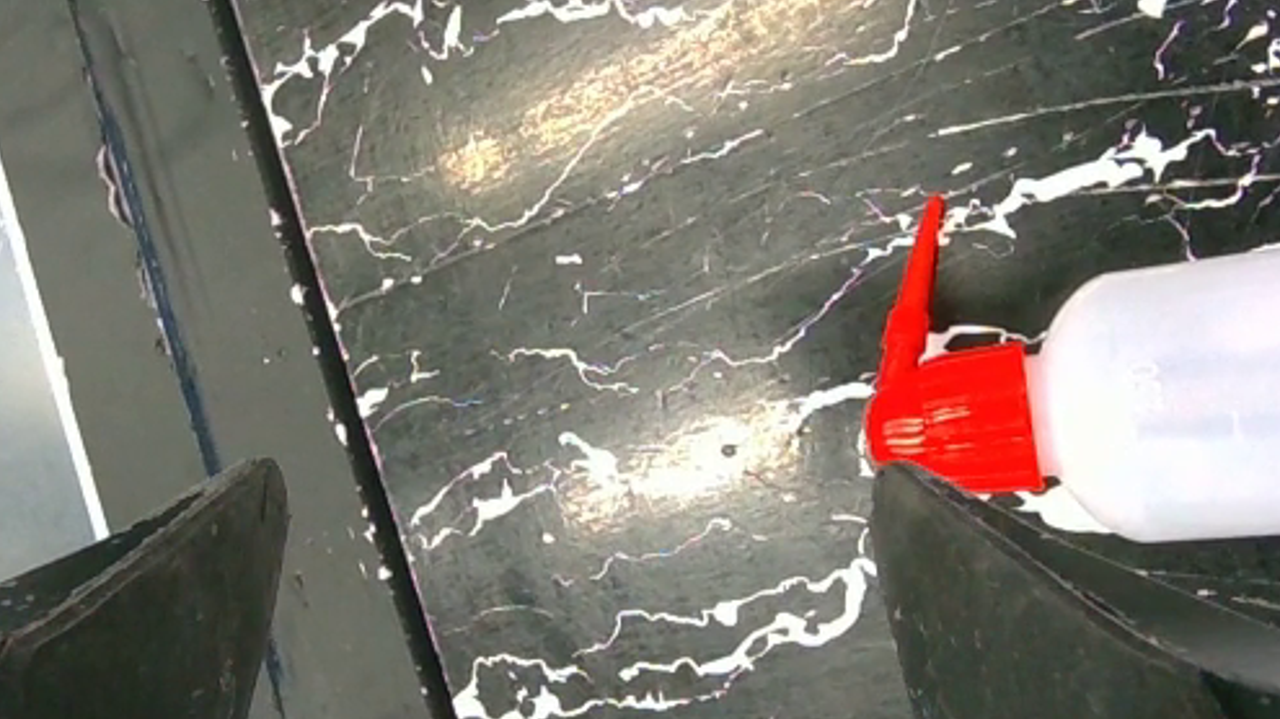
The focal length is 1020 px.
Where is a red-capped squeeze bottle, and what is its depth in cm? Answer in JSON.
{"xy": [1224, 381], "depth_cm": 19.6}
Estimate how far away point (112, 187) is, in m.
0.38
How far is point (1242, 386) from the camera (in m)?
0.20
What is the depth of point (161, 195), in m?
0.37
